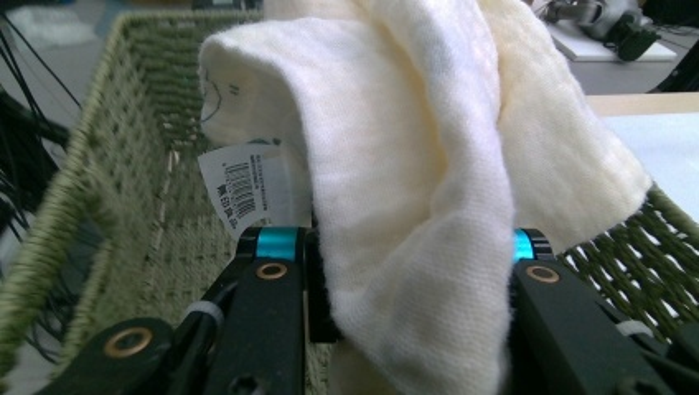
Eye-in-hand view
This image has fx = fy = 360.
What's the as-the-crow-flies distance from pixel (x=136, y=150) to pixel (x=81, y=219), in centimeters? Reply in plain English. Best guess: 8.6 centimeters.
What's the as-the-crow-flies distance from pixel (x=215, y=229) to the cloth at (x=421, y=190), in centimeters? Reply in plain English. Best guess: 21.6 centimeters.
What's the as-the-crow-flies distance from pixel (x=188, y=109) to pixel (x=190, y=30), in centimeters? Reply in plain English. Best guess: 6.6 centimeters.
What's the as-the-crow-flies distance from pixel (x=50, y=211) to pixel (x=375, y=183), in centimeters? Reply in plain English. Best guess: 12.3 centimeters.
Which would the camera see as farther away: pixel (x=136, y=150) or the cloth at (x=421, y=190)? Reply in plain English. Pixel (x=136, y=150) is further.
What distance is pixel (x=81, y=219) from the camera at, in centimeters? Reply in plain English. Around 14.8 centimeters.
Identify whichever of pixel (x=375, y=183) and pixel (x=190, y=30) lies farther from the camera. Reply in plain English. Probably pixel (x=190, y=30).
